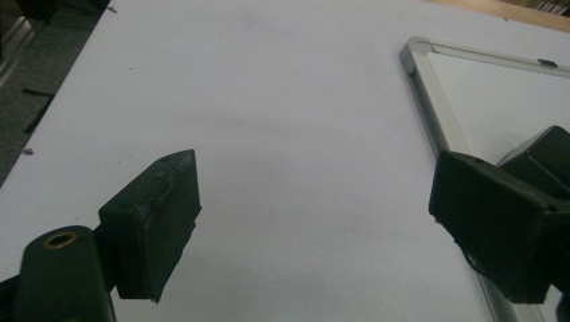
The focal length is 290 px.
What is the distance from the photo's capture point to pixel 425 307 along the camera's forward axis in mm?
142

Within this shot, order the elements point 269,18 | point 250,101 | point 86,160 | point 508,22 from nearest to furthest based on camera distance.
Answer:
point 86,160, point 250,101, point 269,18, point 508,22

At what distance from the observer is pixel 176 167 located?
0.273 feet

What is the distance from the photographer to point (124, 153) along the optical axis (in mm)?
151

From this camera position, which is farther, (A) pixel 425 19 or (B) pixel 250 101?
(A) pixel 425 19

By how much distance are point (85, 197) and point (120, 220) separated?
0.301 feet

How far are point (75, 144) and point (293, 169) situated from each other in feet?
0.376

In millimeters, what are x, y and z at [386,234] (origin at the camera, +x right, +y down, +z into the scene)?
(55, 40, 159)

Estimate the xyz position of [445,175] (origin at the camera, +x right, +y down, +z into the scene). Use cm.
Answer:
(4.9, 0.4, 8.9)

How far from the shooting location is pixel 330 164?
0.176 m

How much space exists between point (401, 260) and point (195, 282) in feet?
0.338

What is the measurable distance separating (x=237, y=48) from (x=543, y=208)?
0.202 meters

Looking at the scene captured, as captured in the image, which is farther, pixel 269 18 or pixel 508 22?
pixel 508 22

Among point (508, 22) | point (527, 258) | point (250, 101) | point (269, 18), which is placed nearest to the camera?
point (527, 258)

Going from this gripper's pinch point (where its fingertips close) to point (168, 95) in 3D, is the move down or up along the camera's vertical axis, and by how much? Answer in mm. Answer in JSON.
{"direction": "up", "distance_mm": 42}

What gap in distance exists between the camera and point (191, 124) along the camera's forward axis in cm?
17.1

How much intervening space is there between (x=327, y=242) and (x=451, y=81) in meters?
0.178

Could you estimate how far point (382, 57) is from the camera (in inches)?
9.89

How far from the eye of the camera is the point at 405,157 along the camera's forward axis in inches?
7.60

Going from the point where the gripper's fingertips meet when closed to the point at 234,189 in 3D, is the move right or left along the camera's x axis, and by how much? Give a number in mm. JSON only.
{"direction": "left", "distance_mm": 36}

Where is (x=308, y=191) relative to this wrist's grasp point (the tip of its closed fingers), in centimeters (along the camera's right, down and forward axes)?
(0.3, 1.5, 5.2)

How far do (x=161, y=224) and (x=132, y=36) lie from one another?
17.9cm

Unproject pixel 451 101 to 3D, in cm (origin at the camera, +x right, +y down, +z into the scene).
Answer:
(12.7, -4.6, 22.3)

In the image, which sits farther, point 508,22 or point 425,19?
point 508,22

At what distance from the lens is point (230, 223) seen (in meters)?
0.144

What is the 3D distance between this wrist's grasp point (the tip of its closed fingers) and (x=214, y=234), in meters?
0.061

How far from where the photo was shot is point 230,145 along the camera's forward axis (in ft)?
0.553
